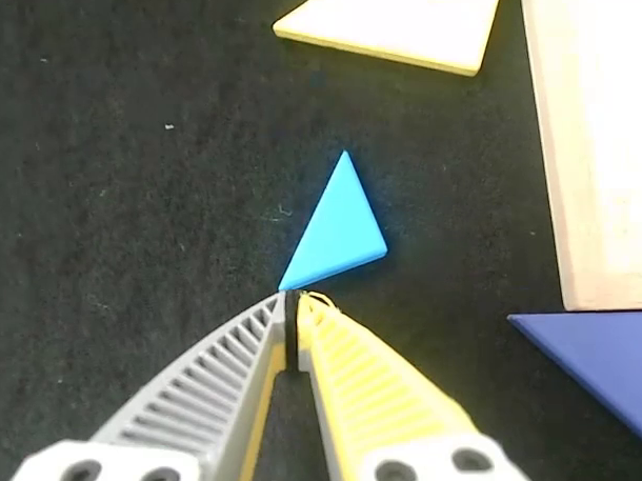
Now determine: point (235, 355) or point (129, 35), which is farther from the camera?
Answer: Point (129, 35), it's more distant.
Now determine: point (529, 435) or point (284, 65), which is farther from the camera?
Answer: Point (284, 65), it's more distant.
Quick one: depth of point (413, 218)?
Answer: The camera is 14.7 centimetres from point (413, 218).
Tell me the distance between the blue triangle at (337, 233) and point (320, 466).
Answer: Somewhere around 6.6 centimetres.
